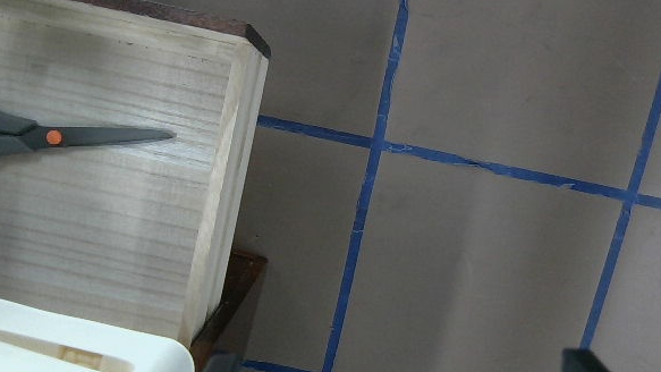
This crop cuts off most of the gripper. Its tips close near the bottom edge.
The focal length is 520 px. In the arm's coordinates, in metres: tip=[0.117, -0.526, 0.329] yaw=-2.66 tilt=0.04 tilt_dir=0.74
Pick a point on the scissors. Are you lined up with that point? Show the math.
Scissors: at (17, 134)
Going straight down, the gripper lands at: (385, 199)
Offset right in the picture ≈ -0.258 m
Offset up in the picture ≈ 0.068 m
Picture right, in the arm's axes = (cos(yaw), sin(yaw)) = (cos(-2.66), sin(-2.66)) = (-0.886, -0.463)
Picture up, in the arm's axes = (-sin(yaw), cos(yaw)) = (0.463, -0.886)
Move = offset right × picture right + offset up × picture up = -0.258 × (-0.886, -0.463) + 0.068 × (0.463, -0.886) = (0.260, 0.059) m
Target = tip + move = (0.117, -0.526) + (0.260, 0.059) = (0.377, -0.467) m
Distance to move = √(0.260² + 0.059²) = 0.267 m
Lined up (within 0.02 m)? 0.267 ≥ 0.02, so no
